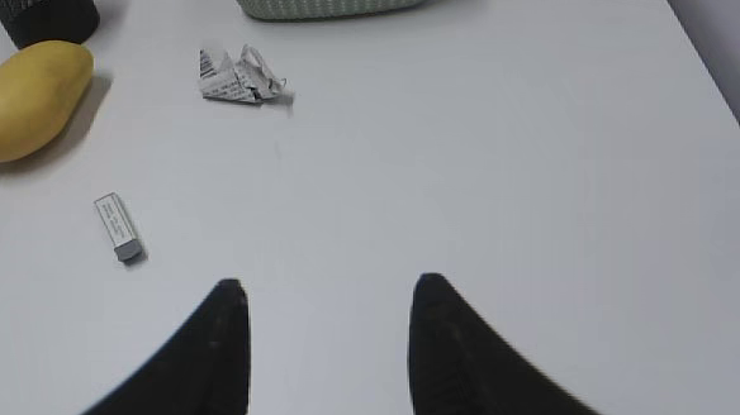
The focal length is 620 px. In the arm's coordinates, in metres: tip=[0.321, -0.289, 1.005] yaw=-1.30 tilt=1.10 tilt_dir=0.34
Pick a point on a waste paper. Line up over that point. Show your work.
Waste paper: at (240, 77)
Where the gripper would land: below the picture
Offset right in the picture ~ -0.088 m
Offset up in the picture ~ 0.312 m
Picture right, in the arm's axes = (cos(yaw), sin(yaw)) = (cos(-1.30), sin(-1.30)) = (0.267, -0.964)
Picture up, in the arm's axes = (-sin(yaw), cos(yaw)) = (0.964, 0.267)
Move = offset right * picture right + offset up * picture up = -0.088 * (0.267, -0.964) + 0.312 * (0.964, 0.267) = (0.277, 0.168) m
New position = tip + move = (0.321, -0.289) + (0.277, 0.168) = (0.598, -0.121) m
Length of the move = sqrt(0.277**2 + 0.168**2) = 0.324 m
Already lined up (within 0.02 m)? 0.324 >= 0.02, so no
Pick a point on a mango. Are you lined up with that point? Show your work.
Mango: at (28, 99)
Where the gripper would land: below the picture
Offset right in the picture ~ -0.218 m
Offset up in the picture ~ 0.262 m
Picture right, in the arm's axes = (cos(yaw), sin(yaw)) = (cos(-1.30), sin(-1.30)) = (0.267, -0.964)
Picture up, in the arm's axes = (-sin(yaw), cos(yaw)) = (0.964, 0.267)
Move = offset right * picture right + offset up * picture up = -0.218 * (0.267, -0.964) + 0.262 * (0.964, 0.267) = (0.194, 0.280) m
New position = tip + move = (0.321, -0.289) + (0.194, 0.280) = (0.515, -0.009) m
Length of the move = sqrt(0.194**2 + 0.280**2) = 0.341 m
Lined up (within 0.02 m)? 0.341 >= 0.02, so no
